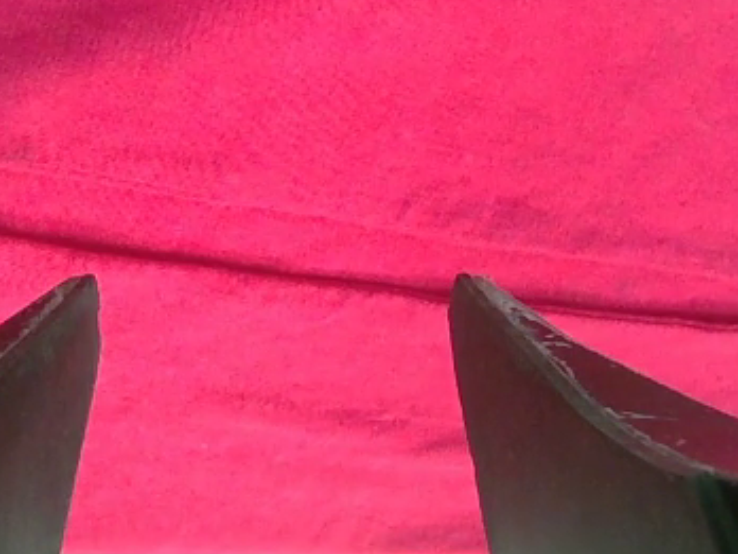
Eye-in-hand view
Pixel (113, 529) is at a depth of 9 inches.
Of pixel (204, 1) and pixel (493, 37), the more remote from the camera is pixel (493, 37).
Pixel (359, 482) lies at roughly 10 inches from the camera.
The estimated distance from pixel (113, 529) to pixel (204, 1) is 6 inches.
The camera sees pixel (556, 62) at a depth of 8 inches.
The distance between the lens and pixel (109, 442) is 9 inches.
